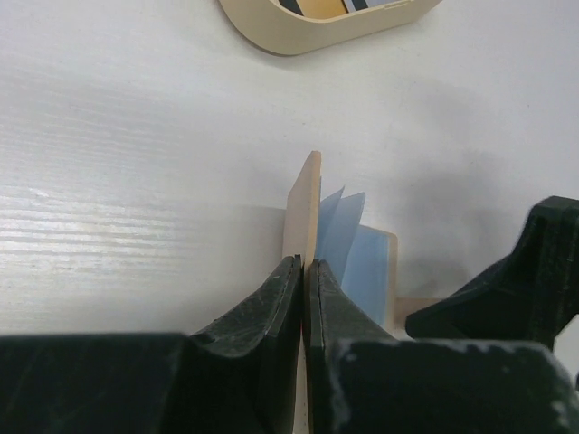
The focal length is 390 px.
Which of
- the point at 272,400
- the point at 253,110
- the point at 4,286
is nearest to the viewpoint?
the point at 272,400

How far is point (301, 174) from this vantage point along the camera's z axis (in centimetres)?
16.7

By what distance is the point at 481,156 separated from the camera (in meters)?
0.317

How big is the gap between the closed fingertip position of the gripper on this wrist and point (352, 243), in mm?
99

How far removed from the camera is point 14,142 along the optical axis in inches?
7.08

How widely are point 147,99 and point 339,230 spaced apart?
12.6 centimetres

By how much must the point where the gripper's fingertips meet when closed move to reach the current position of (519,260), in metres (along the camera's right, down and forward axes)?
(0.087, 0.000, 0.005)

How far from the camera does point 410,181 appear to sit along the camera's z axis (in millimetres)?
277

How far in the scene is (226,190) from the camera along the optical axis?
217 millimetres

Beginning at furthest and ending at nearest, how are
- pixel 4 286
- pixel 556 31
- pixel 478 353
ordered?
pixel 556 31, pixel 4 286, pixel 478 353

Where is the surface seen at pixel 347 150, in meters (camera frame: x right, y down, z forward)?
(0.039, -0.044, 0.257)

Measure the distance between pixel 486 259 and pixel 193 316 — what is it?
22.8cm

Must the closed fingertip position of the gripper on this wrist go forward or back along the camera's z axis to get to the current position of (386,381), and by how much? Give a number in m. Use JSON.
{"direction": "back", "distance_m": 0.118}

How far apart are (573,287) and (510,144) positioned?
0.774 ft

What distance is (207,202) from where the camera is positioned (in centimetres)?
21.1

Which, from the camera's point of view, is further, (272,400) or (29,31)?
(29,31)

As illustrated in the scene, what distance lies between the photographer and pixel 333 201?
9.16 inches

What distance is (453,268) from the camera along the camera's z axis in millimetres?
282

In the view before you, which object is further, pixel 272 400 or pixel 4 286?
pixel 4 286

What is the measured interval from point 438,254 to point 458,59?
0.567 feet

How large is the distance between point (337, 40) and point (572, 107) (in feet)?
1.021

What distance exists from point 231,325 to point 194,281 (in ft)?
0.402

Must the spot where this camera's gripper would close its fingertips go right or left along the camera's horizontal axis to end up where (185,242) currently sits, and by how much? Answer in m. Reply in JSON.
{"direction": "left", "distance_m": 0.060}

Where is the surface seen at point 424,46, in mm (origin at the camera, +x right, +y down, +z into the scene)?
(109, -137, 308)

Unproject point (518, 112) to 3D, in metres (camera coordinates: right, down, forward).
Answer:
(0.216, -0.099, 0.352)

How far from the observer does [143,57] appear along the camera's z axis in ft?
0.688

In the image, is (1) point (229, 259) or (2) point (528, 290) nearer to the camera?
(2) point (528, 290)
